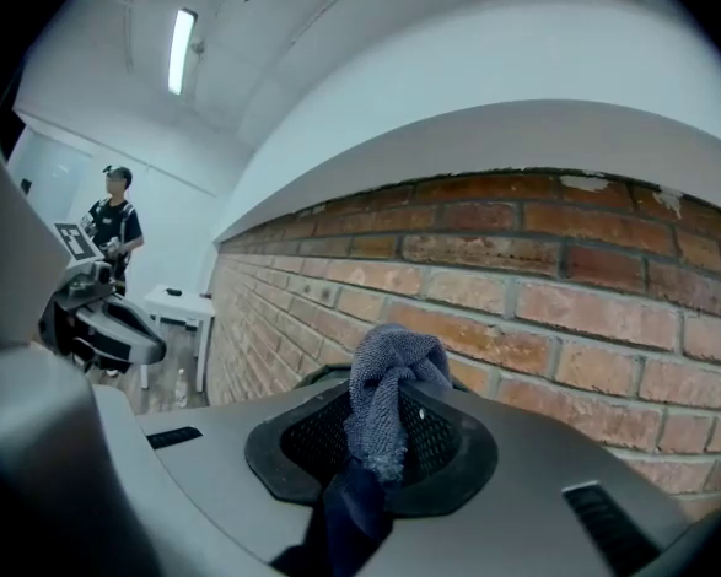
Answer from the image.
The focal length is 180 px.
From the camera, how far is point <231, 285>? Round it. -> 113 cm
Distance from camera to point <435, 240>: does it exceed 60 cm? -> no
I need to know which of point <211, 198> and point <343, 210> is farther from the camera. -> point <211, 198>
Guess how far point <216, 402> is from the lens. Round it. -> 92 cm
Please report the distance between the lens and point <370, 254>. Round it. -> 36 cm
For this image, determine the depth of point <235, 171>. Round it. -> 254 cm
